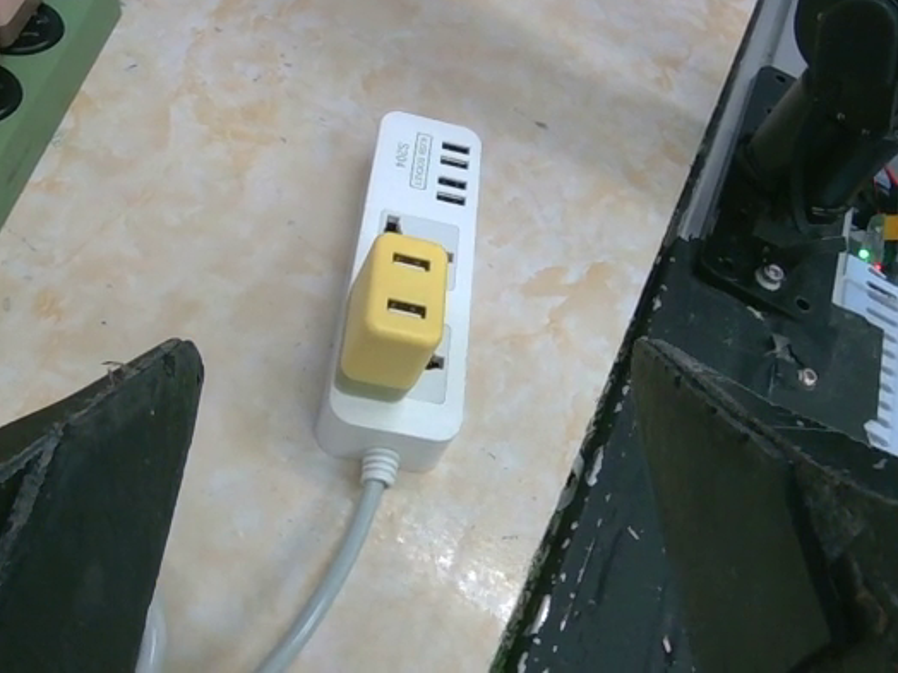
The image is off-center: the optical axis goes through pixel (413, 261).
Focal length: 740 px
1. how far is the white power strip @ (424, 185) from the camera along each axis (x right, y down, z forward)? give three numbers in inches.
(0.2, -1.3, 12.7)
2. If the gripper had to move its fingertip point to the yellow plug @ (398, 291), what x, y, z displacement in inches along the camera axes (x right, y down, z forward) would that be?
(-0.2, -0.4, 3.3)
